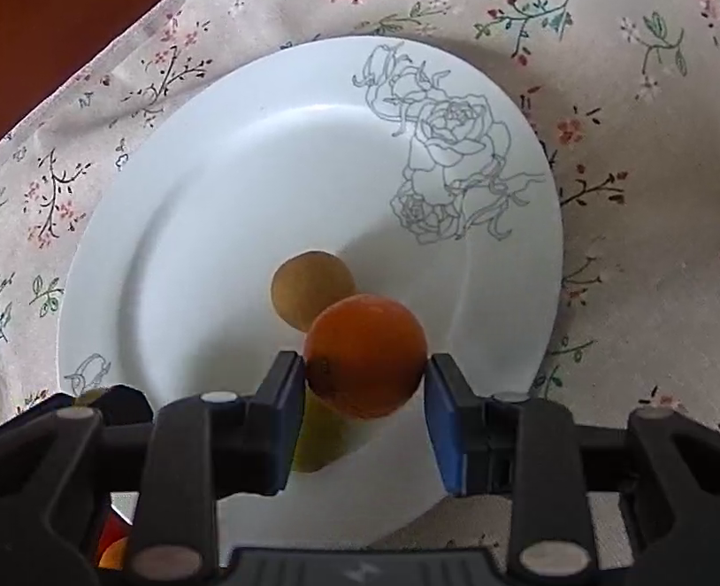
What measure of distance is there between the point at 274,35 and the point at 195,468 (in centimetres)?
26.5

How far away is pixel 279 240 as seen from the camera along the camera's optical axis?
0.247 m

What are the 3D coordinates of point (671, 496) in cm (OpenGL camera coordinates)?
(3.6, -2.4, -6.8)

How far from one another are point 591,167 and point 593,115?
21 millimetres

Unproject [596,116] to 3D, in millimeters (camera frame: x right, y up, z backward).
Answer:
(83, 60, -213)

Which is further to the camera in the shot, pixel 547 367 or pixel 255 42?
pixel 255 42

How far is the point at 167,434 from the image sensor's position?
0.087m

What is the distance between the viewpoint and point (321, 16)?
11.57 inches

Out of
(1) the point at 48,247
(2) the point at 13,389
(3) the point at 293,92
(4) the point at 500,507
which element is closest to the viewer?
(4) the point at 500,507

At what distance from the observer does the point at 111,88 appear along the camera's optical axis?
0.344m

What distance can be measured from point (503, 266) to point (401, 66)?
9.5 cm

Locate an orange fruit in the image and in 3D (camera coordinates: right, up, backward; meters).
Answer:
(366, 355), at (0.001, -0.013, -0.140)

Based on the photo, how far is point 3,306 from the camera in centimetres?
31.4

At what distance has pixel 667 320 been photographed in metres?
0.176

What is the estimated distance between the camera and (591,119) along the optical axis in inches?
8.42

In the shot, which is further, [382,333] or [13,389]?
[13,389]

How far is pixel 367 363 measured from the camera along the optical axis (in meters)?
0.140

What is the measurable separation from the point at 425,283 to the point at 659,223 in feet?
0.255
